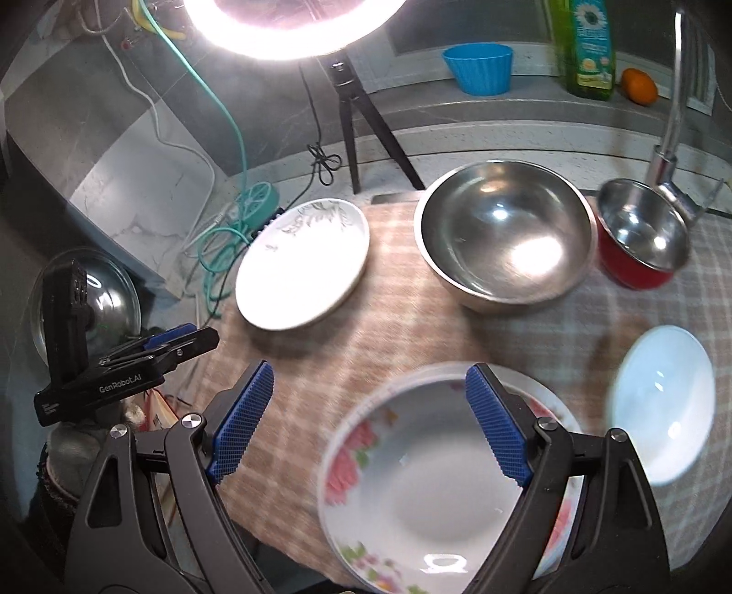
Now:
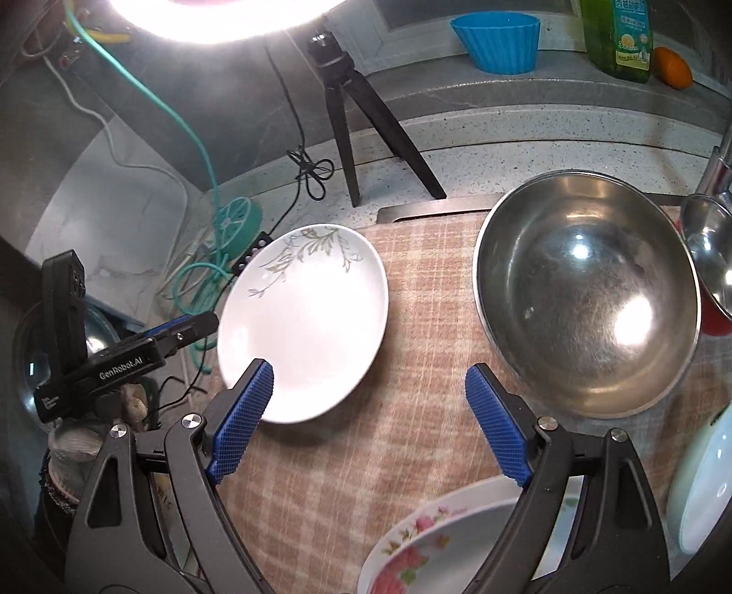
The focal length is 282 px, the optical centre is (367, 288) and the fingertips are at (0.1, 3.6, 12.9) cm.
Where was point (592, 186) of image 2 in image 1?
[513, 169]
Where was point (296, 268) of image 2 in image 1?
[304, 231]
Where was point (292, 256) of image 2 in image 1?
[302, 222]
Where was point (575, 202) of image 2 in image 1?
[500, 181]
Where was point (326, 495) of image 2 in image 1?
[305, 398]
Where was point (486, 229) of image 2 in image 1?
[429, 199]
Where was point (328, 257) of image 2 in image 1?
[330, 223]
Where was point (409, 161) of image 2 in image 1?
[398, 161]
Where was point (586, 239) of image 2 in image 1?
[507, 206]
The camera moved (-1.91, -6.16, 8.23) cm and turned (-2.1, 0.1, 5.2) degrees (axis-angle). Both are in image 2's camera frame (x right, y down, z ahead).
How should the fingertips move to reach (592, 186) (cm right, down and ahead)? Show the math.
Match in image 1: (513, 169)
Lens distortion: too large to triangulate
Depth by eye ≈ 12.4 cm
Right of the camera ≈ 14.0 cm
Down from the camera ≈ -6.4 cm
From the fingertips = (right, down, depth) − fingertips = (14.0, -6.4, 12.4) − (0.1, 3.6, 12.9) = (13.9, -10.0, -0.5) cm
Would the fingertips close on that exact spot? no
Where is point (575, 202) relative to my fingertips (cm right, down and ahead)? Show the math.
Match in image 1: (500, 181)
Lens distortion: too large to triangulate
Depth by eye ≈ 13.5 cm
Right of the camera ≈ 13.1 cm
Down from the camera ≈ -5.4 cm
From the fingertips = (right, down, depth) − fingertips = (13.1, -5.4, 13.5) − (0.1, 3.6, 12.9) = (13.0, -9.0, 0.6) cm
Would the fingertips close on that exact spot? no
